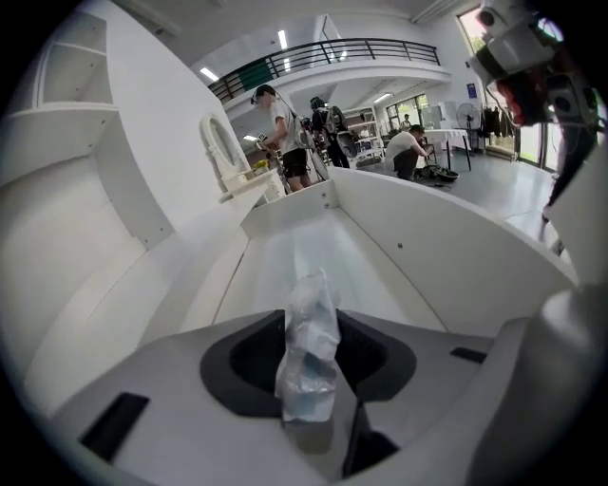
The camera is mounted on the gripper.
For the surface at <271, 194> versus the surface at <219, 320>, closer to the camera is the surface at <219, 320>.
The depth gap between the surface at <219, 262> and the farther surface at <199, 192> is 0.594 m.
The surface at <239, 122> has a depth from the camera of 3.037 m.
